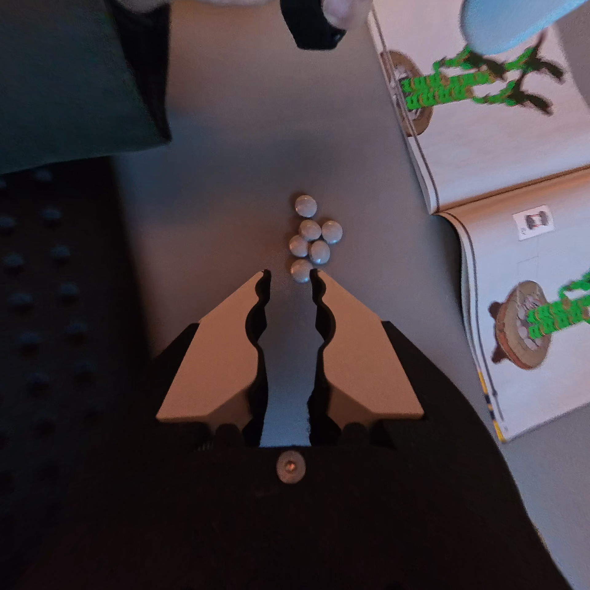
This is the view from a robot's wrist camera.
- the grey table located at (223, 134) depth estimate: 17 centimeters
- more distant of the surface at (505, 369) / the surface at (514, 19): the surface at (505, 369)
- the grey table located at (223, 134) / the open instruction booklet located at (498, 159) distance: 22 centimeters
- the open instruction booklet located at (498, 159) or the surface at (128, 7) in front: the surface at (128, 7)
